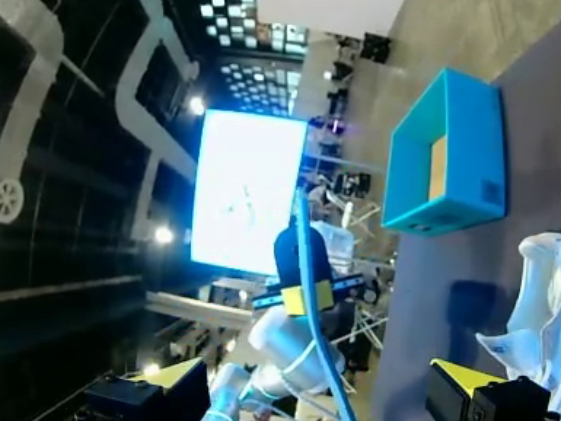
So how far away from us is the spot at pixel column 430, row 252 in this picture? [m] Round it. 0.8
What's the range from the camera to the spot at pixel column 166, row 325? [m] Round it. 6.5
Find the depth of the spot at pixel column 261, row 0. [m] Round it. 5.0
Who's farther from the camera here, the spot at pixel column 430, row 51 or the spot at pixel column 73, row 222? spot at pixel column 73, row 222
